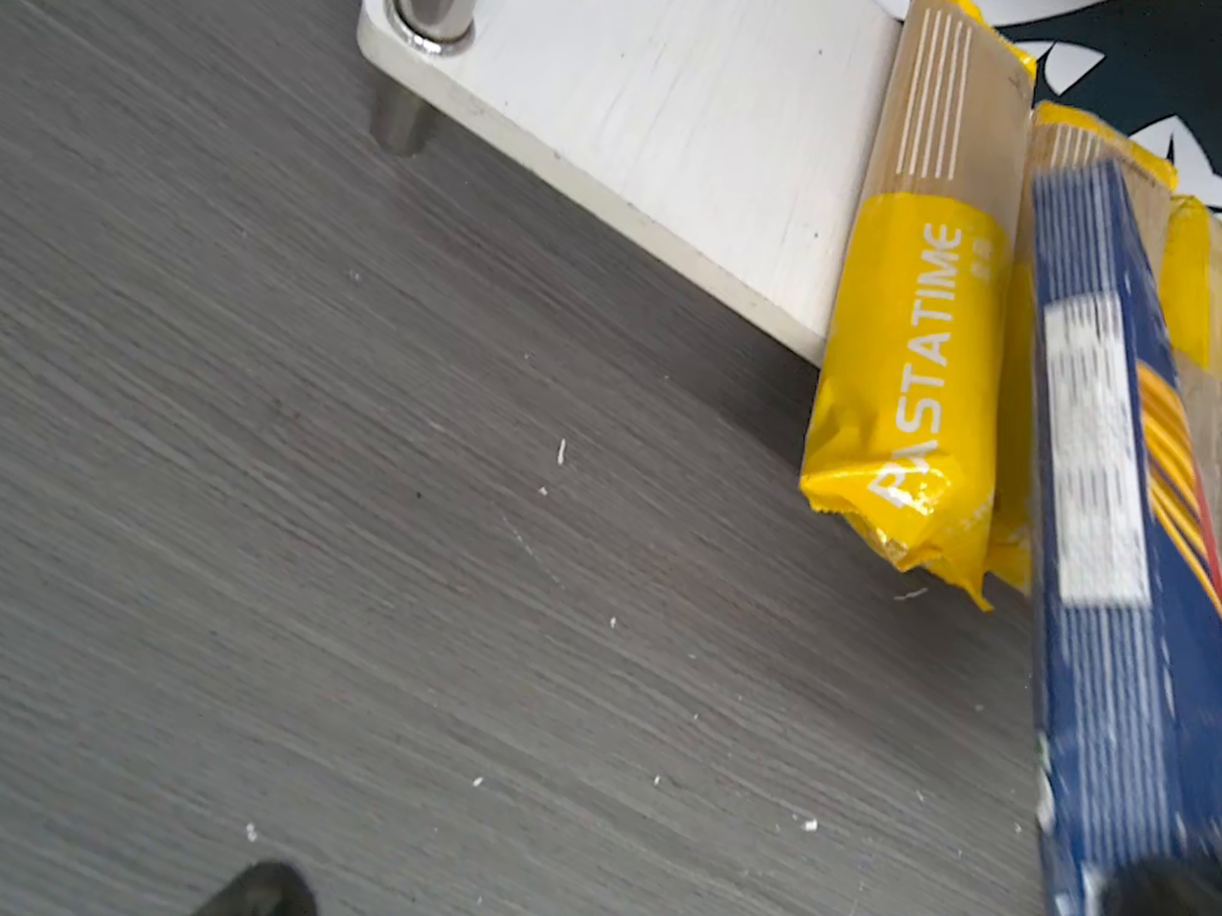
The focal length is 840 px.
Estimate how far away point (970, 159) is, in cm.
37.7
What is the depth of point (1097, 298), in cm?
28.8
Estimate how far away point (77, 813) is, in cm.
23.5
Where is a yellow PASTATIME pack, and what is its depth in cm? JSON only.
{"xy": [903, 432], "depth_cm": 29.5}
